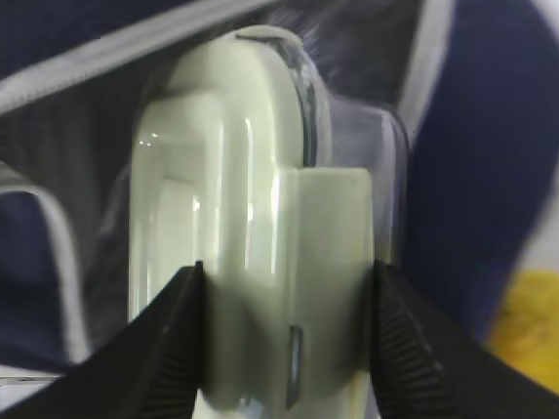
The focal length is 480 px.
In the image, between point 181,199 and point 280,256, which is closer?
point 280,256

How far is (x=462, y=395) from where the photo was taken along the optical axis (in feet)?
0.219

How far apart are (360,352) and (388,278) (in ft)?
0.056

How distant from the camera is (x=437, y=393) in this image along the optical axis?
70mm

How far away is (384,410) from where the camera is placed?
0.103m

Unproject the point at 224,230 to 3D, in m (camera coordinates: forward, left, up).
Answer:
(0.101, 0.011, -0.004)

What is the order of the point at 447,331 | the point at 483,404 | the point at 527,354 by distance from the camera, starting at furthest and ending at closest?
the point at 527,354 → the point at 447,331 → the point at 483,404

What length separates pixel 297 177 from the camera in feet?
0.300

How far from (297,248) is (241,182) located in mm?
19

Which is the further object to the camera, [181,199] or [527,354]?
[527,354]

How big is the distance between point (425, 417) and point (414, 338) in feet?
0.043

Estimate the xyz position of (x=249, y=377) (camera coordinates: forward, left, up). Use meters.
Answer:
(0.099, 0.006, -0.034)

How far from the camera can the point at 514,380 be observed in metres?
0.071

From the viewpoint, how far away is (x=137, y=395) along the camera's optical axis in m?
0.068

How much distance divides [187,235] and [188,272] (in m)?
0.014

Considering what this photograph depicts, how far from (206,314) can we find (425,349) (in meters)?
0.049

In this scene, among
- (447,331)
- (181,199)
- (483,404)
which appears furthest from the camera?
(181,199)

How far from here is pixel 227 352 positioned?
102 millimetres

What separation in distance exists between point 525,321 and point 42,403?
0.203 metres

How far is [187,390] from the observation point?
97mm

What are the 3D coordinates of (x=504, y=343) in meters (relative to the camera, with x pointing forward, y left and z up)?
(0.207, -0.097, -0.057)

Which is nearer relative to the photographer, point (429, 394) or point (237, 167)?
point (429, 394)

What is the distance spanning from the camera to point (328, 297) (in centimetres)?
9.6
